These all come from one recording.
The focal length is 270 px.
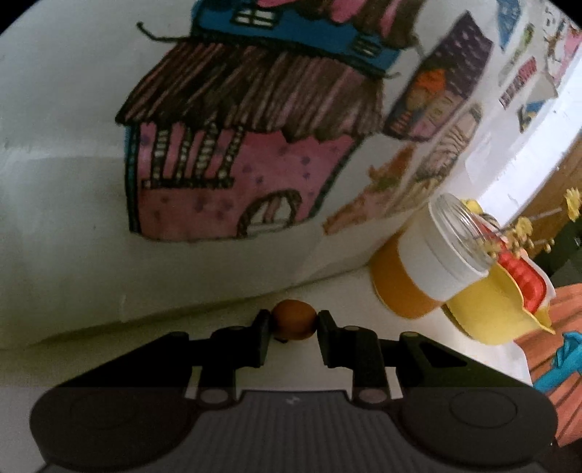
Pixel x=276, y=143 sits 7.4 centimeters from the camera.
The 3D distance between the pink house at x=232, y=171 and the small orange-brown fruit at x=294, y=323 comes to 9.6 centimeters.
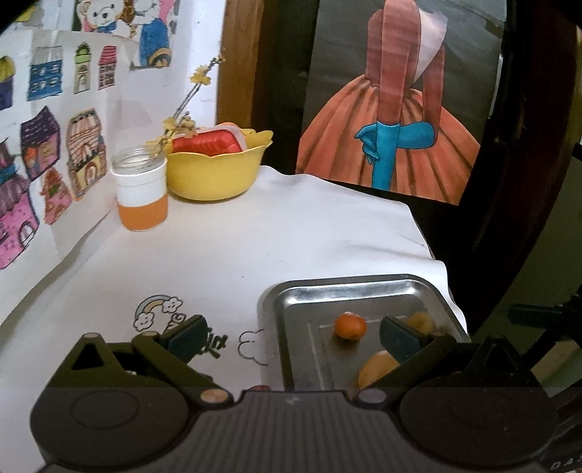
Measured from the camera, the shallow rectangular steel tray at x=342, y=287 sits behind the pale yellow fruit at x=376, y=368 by 9.9 centimeters.
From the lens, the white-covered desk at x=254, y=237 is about 36.8 centimeters away.
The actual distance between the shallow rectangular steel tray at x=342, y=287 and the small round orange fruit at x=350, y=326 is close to 6.0 centimeters.
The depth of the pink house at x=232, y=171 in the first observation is 7.6 centimeters.
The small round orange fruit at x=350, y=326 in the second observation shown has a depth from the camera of 23.3 centimeters.
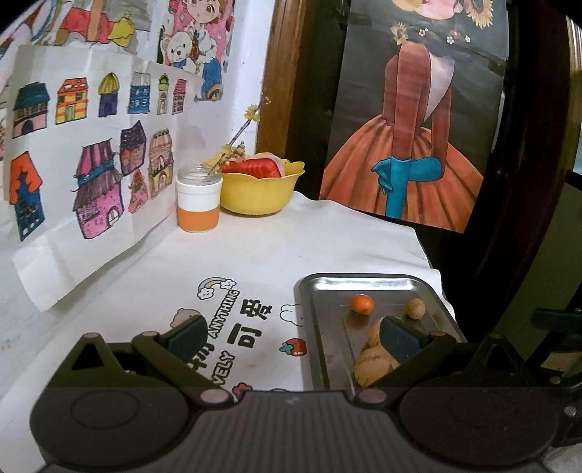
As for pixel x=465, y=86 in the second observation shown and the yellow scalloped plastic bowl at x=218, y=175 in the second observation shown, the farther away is pixel x=465, y=86 in the second observation shown.
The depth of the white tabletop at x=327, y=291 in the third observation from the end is 21.7 centimeters.
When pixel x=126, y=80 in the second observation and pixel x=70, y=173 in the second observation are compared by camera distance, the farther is pixel x=126, y=80 in the second observation.
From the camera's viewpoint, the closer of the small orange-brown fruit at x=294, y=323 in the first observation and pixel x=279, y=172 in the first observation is pixel x=279, y=172 in the first observation.
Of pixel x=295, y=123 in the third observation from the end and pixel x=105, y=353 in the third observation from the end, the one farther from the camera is pixel x=105, y=353 in the third observation from the end.
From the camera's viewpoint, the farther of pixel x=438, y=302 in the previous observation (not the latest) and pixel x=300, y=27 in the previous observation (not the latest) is pixel x=300, y=27 in the previous observation (not the latest).
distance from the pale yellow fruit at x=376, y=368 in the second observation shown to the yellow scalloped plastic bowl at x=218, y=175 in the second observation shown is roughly 32.7 centimeters
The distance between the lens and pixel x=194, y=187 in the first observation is 7.5 centimeters.
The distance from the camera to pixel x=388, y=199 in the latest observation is 88.4 centimeters.
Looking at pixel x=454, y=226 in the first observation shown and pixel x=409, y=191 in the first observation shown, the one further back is pixel x=454, y=226 in the first observation shown.
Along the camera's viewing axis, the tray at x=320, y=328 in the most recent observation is 30.6 centimeters out.
